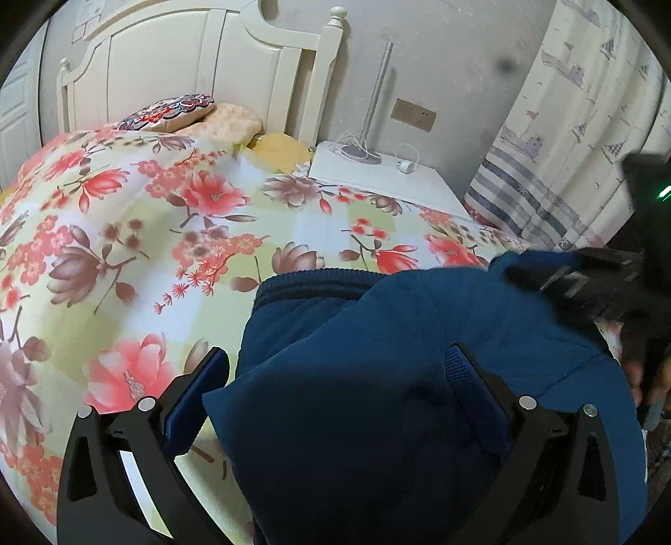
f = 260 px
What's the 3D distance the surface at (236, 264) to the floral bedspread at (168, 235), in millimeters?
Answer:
Just about 74 millimeters.
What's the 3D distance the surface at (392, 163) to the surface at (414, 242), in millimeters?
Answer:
Just about 750 millimeters.
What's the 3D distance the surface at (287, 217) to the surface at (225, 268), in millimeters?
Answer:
Just about 95 millimeters.
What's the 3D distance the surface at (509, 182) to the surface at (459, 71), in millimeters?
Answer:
Just about 500 millimeters.
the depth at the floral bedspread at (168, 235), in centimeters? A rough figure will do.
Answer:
Roughly 20 centimeters from the viewpoint.
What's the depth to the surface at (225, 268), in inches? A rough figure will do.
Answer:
I'd say 8 inches.
